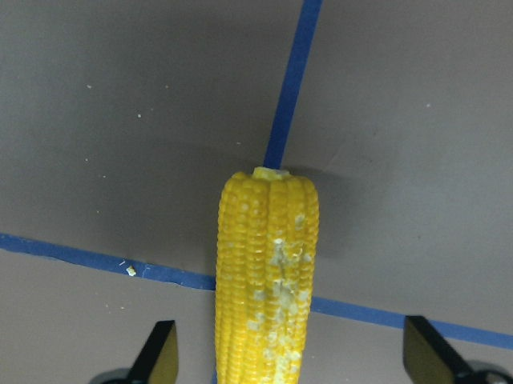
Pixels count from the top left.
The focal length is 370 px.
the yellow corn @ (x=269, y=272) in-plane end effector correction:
left by 0.7 cm / up by 1.8 cm
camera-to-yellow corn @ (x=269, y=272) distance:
17.6 cm
